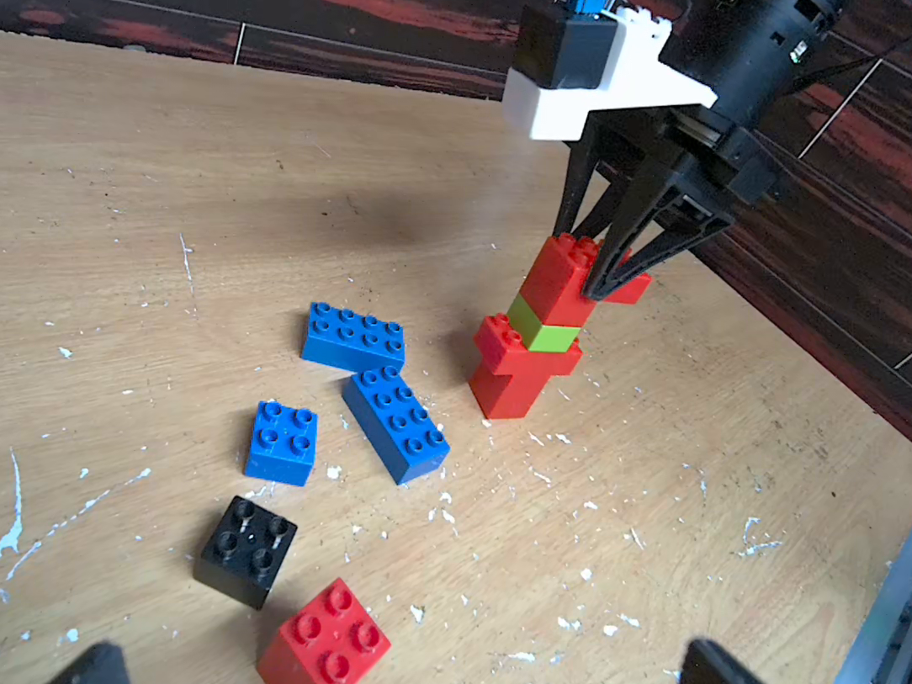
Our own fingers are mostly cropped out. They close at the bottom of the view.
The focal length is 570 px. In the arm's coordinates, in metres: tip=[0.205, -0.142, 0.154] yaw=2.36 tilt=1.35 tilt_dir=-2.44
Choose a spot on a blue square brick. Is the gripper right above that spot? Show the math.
Blue square brick: at (282, 441)
Going straight down, the gripper lands: below the image
Error right in the image: about -0.009 m
Error up in the image: about 0.145 m
Image right, in the arm's axes = (cos(yaw), sin(yaw)) = (cos(2.36), sin(2.36)) = (-0.710, 0.704)
Image up, in the arm's axes = (-sin(yaw), cos(yaw)) = (-0.704, -0.710)
Move = error right * image right + error up * image up = -0.009 * (-0.710, 0.704) + 0.145 * (-0.704, -0.710) = (-0.096, -0.109) m
Target = tip + move = (0.205, -0.142) + (-0.096, -0.109) = (0.109, -0.251) m
Length of the move = sqrt((-0.096)^2 + (-0.109)^2) = 0.145 m
Lined up (within 0.02 m)? 0.145 >= 0.02, so no
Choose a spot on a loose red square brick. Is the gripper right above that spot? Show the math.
Loose red square brick: at (324, 653)
Going straight down, the gripper lands: below the image
Error right in the image: about 0.018 m
Error up in the image: about 0.049 m
Image right, in the arm's axes = (cos(yaw), sin(yaw)) = (cos(2.36), sin(2.36)) = (-0.710, 0.704)
Image up, in the arm's axes = (-sin(yaw), cos(yaw)) = (-0.704, -0.710)
Move = error right * image right + error up * image up = 0.018 * (-0.710, 0.704) + 0.049 * (-0.704, -0.710) = (-0.047, -0.022) m
Target = tip + move = (0.205, -0.142) + (-0.047, -0.022) = (0.158, -0.164) m
Length of the move = sqrt((-0.047)^2 + (-0.022)^2) = 0.052 m
Lined up (within 0.02 m)? 0.052 >= 0.02, so no
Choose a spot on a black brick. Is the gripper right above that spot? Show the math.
Black brick: at (247, 549)
Going straight down, the gripper lands: below the image
Error right in the image: about -0.015 m
Error up in the image: about 0.090 m
Image right, in the arm's axes = (cos(yaw), sin(yaw)) = (cos(2.36), sin(2.36)) = (-0.710, 0.704)
Image up, in the arm's axes = (-sin(yaw), cos(yaw)) = (-0.704, -0.710)
Move = error right * image right + error up * image up = -0.015 * (-0.710, 0.704) + 0.090 * (-0.704, -0.710) = (-0.053, -0.074) m
Target = tip + move = (0.205, -0.142) + (-0.053, -0.074) = (0.152, -0.216) m
Length of the move = sqrt((-0.053)^2 + (-0.074)^2) = 0.091 m
Lined up (within 0.02 m)? 0.091 >= 0.02, so no
